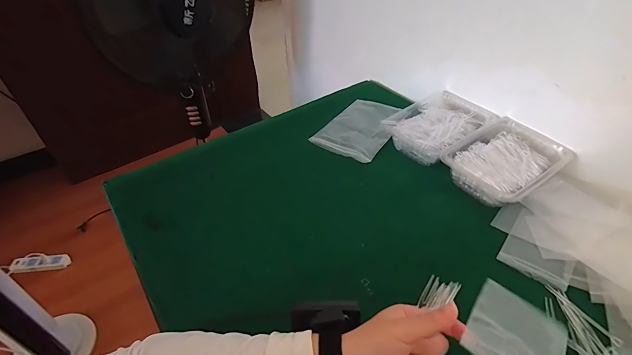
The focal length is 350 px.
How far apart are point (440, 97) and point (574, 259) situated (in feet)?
1.209

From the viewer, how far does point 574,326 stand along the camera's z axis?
39.5 cm

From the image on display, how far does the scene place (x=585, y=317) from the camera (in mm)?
402

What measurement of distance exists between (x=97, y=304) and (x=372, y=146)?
46.85 inches

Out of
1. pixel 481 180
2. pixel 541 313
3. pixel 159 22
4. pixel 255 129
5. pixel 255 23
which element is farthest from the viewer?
pixel 255 23

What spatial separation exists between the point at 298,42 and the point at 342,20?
15.9 cm

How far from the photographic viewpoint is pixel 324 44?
1003 mm

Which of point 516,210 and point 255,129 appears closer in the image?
point 516,210

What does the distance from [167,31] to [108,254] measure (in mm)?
962

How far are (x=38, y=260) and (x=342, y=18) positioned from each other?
1.401 meters

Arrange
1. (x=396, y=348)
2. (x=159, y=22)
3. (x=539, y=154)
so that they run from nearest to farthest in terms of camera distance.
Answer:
(x=396, y=348)
(x=539, y=154)
(x=159, y=22)

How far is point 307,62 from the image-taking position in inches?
41.18

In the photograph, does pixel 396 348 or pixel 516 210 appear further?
pixel 516 210

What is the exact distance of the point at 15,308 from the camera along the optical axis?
86.1cm

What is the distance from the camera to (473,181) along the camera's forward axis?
1.723 ft

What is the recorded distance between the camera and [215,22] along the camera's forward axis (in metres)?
0.828

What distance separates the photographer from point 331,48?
99.6 centimetres

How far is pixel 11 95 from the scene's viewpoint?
1.463 m

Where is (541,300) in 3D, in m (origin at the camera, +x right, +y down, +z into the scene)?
(0.271, 0.148, 0.420)

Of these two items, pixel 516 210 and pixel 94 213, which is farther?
pixel 94 213

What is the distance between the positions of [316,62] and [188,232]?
2.284ft

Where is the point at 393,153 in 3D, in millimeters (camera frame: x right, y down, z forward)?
(141, -43, 631)

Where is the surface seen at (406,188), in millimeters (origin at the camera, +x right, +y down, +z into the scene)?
(148, 18, 572)
